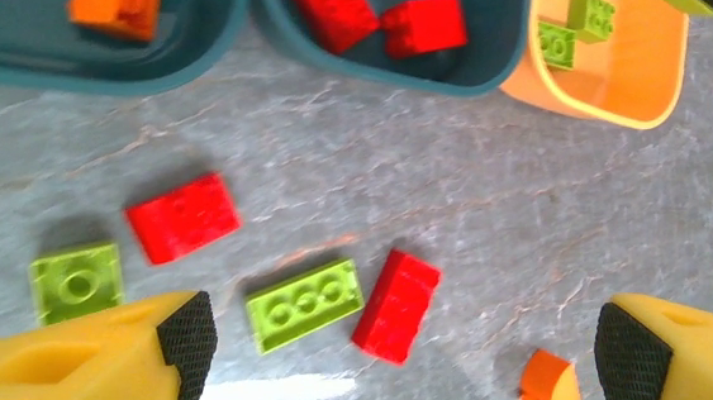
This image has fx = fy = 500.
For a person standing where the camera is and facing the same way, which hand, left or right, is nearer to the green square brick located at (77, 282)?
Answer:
left
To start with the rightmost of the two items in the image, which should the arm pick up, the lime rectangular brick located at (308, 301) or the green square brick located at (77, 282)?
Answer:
the lime rectangular brick
